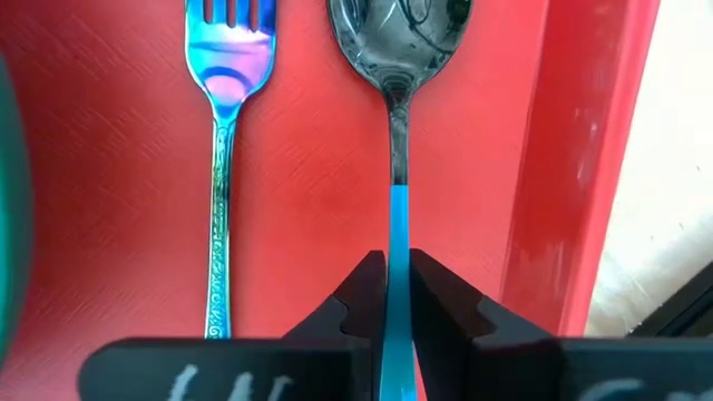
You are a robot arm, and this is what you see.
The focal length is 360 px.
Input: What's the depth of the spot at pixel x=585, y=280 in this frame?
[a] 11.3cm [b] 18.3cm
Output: a
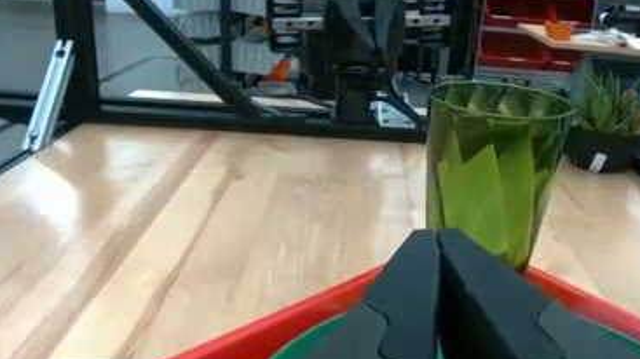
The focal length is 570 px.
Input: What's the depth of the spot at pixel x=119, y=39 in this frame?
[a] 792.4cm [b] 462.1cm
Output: b
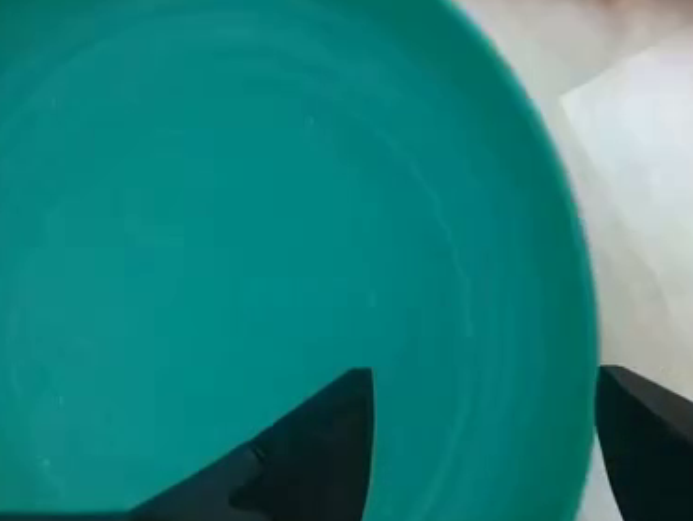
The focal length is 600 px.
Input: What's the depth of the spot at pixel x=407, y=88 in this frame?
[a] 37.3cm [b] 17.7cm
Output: b
